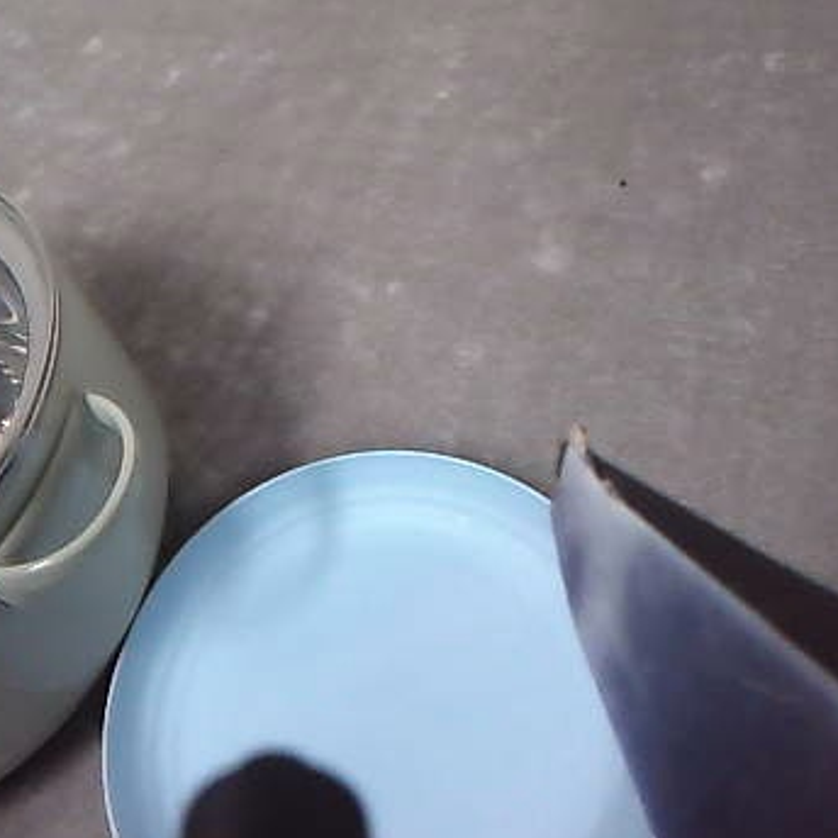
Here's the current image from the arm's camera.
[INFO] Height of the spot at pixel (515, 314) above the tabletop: 0 centimeters.
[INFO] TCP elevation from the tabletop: 30 centimeters.
